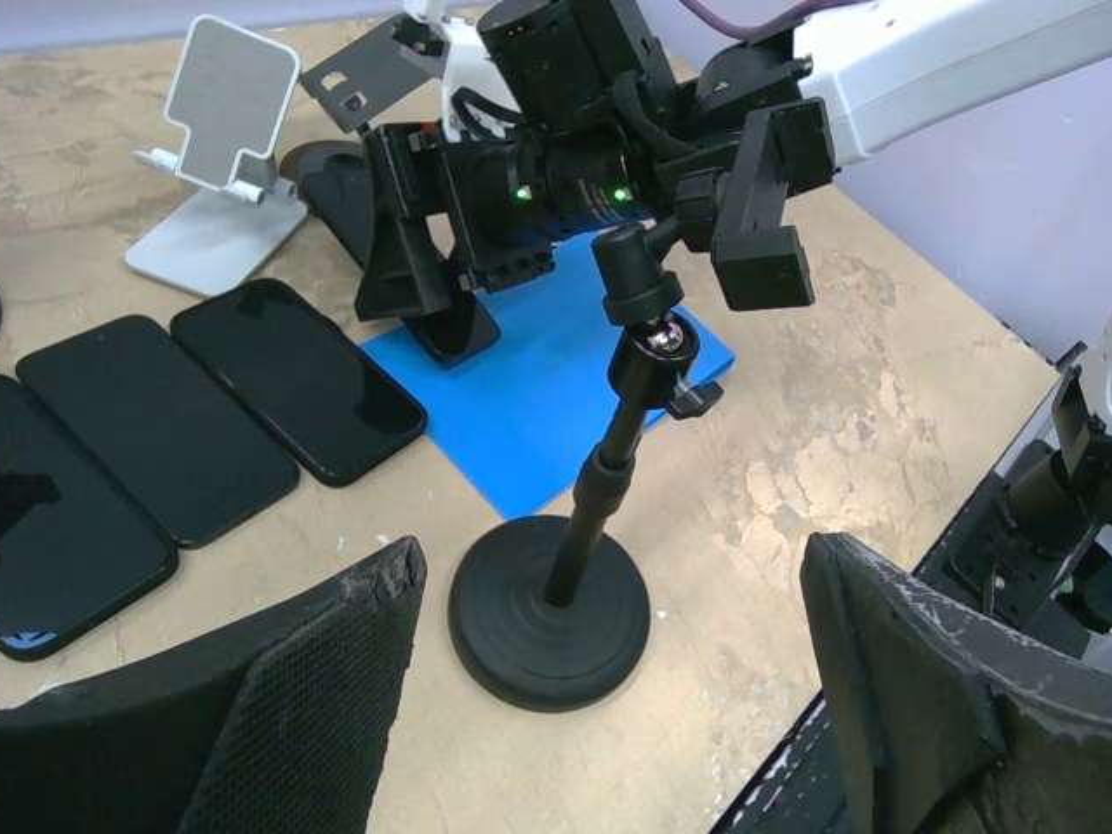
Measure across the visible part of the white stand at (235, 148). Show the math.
True size ≈ 15.9 cm
Endpoints: (178, 287), (278, 44)
Apparent size = √((278 - 178)² + (287 - 44)²) = 263 px
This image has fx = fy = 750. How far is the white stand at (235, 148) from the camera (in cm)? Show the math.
Distance = focal length × true size / apparent size = 750 × 15.9 / 263 = 45.3 cm
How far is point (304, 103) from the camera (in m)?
0.60
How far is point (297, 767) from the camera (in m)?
0.10
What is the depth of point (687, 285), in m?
0.64
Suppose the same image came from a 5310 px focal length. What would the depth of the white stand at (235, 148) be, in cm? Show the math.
Distance = focal length × true size / apparent size = 5310 × 15.9 / 263 = 321.0 cm
